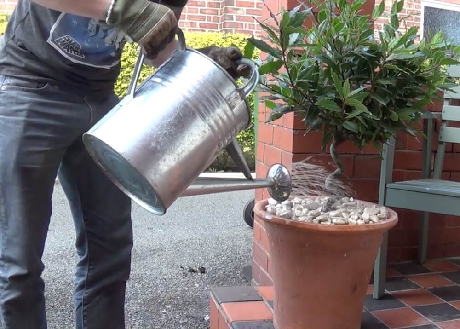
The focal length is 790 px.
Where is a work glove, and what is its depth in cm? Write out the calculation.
Position in the image: (227, 60)
Edge pixels: (201, 48), (250, 72)
Span in pixels = √((250 - 201)² + (72 - 48)²) = 55 px
Real span ≈ 11.6 cm
Depth = focal length · real span / span in pixels = 790 · 11.6 / 55 = 166.6 cm
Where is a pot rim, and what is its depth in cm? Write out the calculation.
Position in the image: (321, 227)
Edge pixels: (255, 214), (394, 224)
Span in pixels = √((394 - 255)² + (224 - 214)²) = 139 px
Real span ≈ 32.7 cm
Depth = focal length · real span / span in pixels = 790 · 32.7 / 139 = 185.8 cm
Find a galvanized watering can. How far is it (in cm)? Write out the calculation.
Position in the image: (178, 132)
Edge pixels: (92, 156), (248, 114)
Span in pixels = √((248 - 92)² + (156 - 114)²) = 162 px
Real span ≈ 32.3 cm
Depth = focal length · real span / span in pixels = 790 · 32.3 / 162 = 157.5 cm
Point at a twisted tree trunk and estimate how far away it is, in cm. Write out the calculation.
Position in the image: (334, 176)
Edge pixels: (329, 210), (338, 134)
Span in pixels = √((338 - 329)² + (210 - 134)²) = 77 px
Real span ≈ 20.0 cm
Depth = focal length · real span / span in pixels = 790 · 20.0 / 77 = 205.2 cm
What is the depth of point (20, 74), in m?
1.76
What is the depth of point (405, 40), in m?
1.82
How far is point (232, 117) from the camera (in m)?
1.62
